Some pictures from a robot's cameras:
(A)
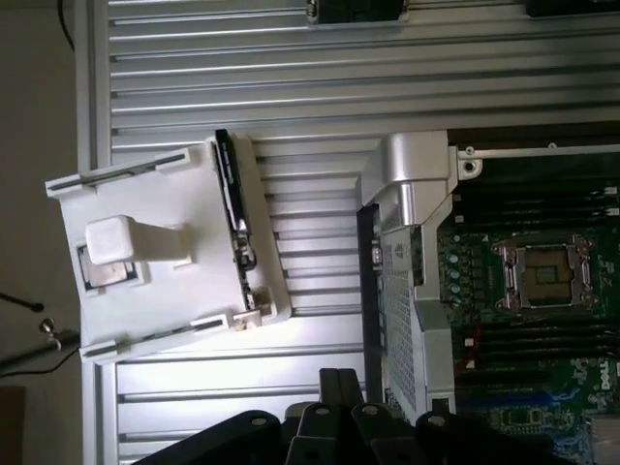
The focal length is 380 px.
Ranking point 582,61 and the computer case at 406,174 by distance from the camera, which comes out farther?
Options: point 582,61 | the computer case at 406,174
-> point 582,61
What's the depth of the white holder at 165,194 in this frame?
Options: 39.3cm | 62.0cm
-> 39.3cm
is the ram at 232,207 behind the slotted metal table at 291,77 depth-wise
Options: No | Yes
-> No
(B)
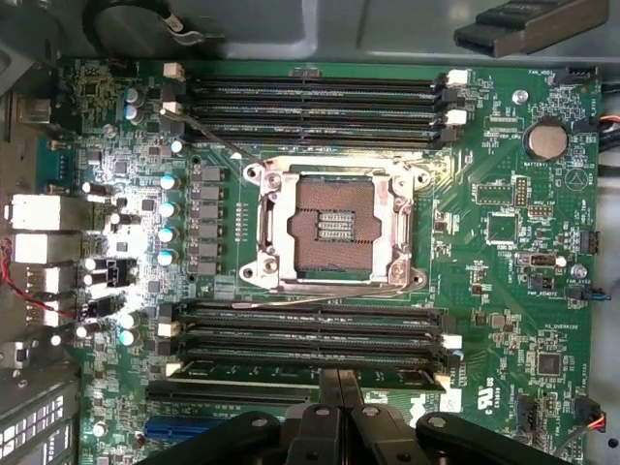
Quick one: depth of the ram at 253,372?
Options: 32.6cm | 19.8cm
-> 19.8cm
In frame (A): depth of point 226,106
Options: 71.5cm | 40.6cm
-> 40.6cm
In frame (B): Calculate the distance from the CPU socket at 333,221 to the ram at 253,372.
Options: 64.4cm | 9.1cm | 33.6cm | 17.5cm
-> 9.1cm
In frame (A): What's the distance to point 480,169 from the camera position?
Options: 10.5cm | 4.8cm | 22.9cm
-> 22.9cm
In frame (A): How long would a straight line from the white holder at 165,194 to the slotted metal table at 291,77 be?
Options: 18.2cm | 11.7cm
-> 18.2cm
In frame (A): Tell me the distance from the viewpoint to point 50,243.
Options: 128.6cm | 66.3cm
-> 128.6cm
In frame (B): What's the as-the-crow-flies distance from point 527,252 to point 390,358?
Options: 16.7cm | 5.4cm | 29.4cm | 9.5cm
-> 9.5cm
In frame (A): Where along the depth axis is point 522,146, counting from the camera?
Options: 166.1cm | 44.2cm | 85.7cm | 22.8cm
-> 22.8cm
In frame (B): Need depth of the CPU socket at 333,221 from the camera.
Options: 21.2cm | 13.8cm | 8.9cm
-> 21.2cm
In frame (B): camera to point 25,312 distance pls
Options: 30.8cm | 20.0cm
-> 20.0cm
